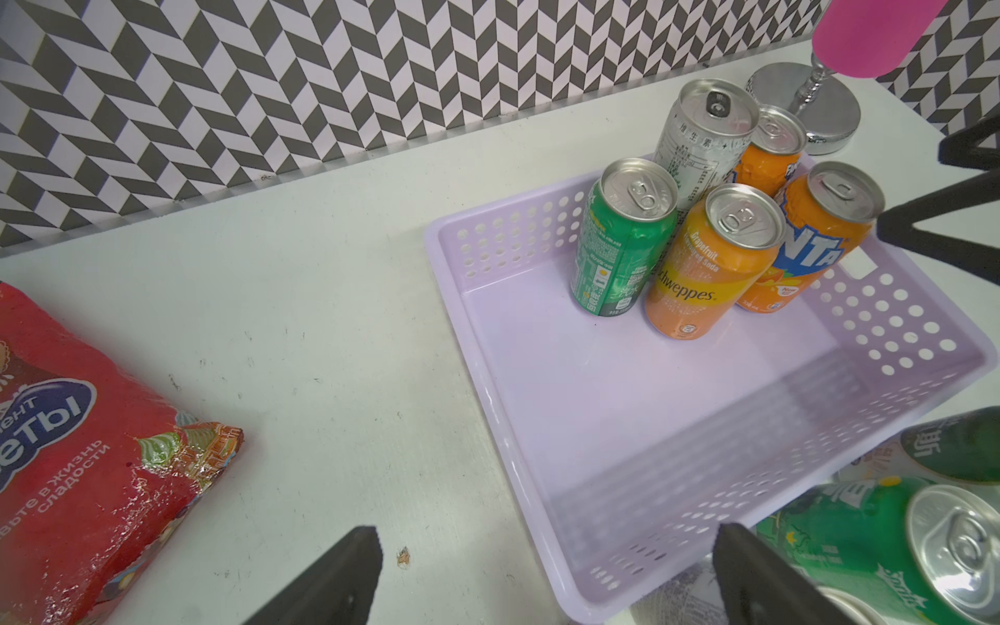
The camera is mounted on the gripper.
Prompt: After swapping the green-and-gold can at pixel [890, 539] with the outer green can at pixel [630, 220], is the green-and-gold can at pixel [890, 539] on the left or right side of the outer green can at pixel [630, 220], as seen by the camera?
Response: Left.

Prompt: So that the arms' paths don't cross, which object should the left-hand arm in the image handle, the green-and-gold can at pixel [890, 539] or the orange can at pixel [724, 248]?
Response: The orange can.

